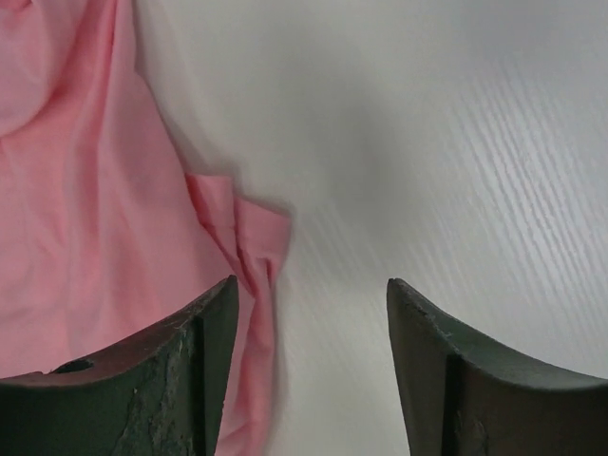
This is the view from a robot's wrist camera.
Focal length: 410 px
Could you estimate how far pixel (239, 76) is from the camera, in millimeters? 190
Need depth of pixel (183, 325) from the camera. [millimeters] 97
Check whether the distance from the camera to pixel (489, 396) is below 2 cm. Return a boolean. false
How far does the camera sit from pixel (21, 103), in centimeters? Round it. 22
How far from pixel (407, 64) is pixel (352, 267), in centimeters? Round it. 9
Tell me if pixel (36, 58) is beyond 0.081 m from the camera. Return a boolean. true
